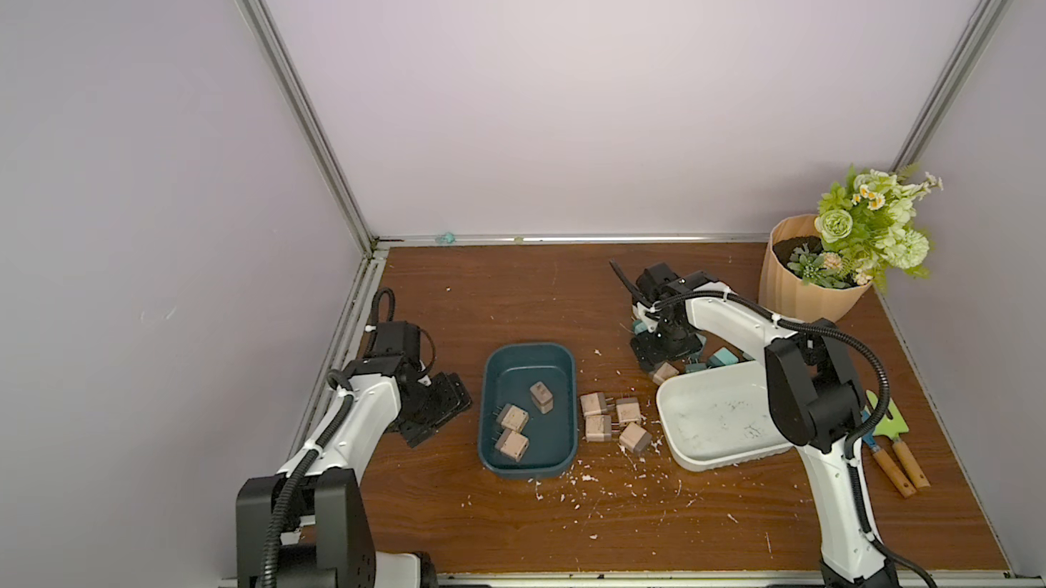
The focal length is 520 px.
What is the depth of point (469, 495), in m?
0.859
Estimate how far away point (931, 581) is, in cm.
68.5
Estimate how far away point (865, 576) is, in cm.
64.0
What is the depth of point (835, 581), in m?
0.663
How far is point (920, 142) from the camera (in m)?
1.025
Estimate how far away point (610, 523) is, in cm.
83.1
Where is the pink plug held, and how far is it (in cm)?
(512, 416), 91.6 cm
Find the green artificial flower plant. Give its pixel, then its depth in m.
(864, 225), 0.871 m
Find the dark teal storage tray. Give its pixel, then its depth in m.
(511, 371), 0.995 m
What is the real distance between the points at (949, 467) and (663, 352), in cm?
52.5
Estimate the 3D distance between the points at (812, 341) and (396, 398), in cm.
50.8
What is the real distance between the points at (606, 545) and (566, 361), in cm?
30.7
